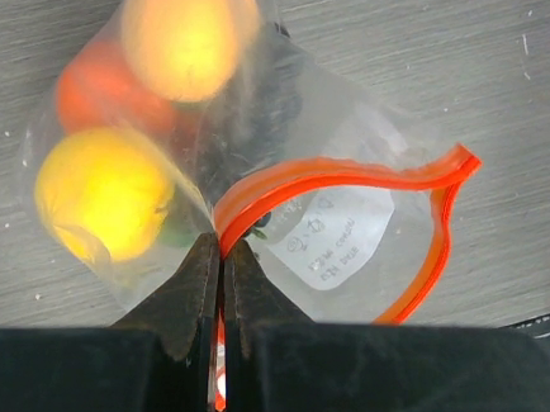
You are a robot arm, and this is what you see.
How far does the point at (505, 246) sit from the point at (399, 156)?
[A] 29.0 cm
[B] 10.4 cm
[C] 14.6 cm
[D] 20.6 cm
C
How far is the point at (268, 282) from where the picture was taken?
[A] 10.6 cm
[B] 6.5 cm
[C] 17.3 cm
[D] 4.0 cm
A
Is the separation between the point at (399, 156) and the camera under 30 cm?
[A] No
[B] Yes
A
